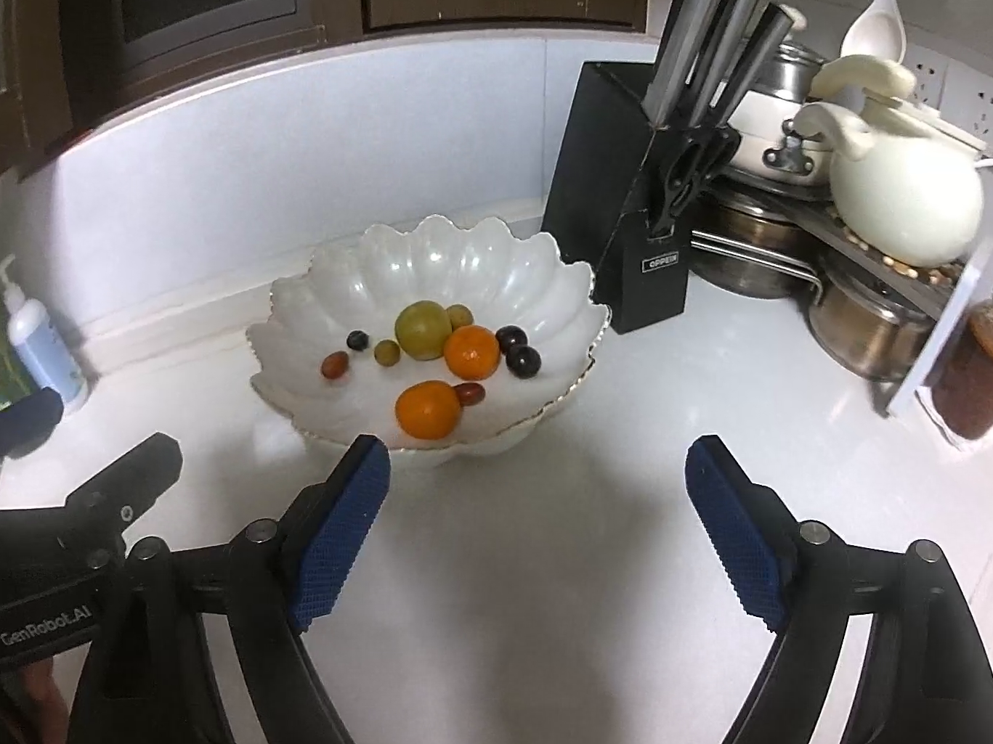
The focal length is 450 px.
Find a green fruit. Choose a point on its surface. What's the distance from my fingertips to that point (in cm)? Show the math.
Where the fingertips would meet: at (541, 436), depth ~ 12.9 cm
Green fruit: at (423, 329), depth ~ 34.9 cm
Ahead = object depth - fingertip depth = 34.9 - 12.9 = 22.0 cm
Right of the fingertips ~ -9.1 cm
Down from the fingertips ~ -2.3 cm
Straight-line distance = sqrt(ahead**2 + right**2 + down**2) = sqrt(22.0**2 + (-9.1)**2 + (-2.3)**2) = 23.9 cm
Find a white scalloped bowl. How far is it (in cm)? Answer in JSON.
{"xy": [508, 281], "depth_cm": 43.1}
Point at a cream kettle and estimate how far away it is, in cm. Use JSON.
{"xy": [904, 179], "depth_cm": 24.5}
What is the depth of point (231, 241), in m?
0.371
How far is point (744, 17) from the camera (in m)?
0.221
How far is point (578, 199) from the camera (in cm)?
40.2
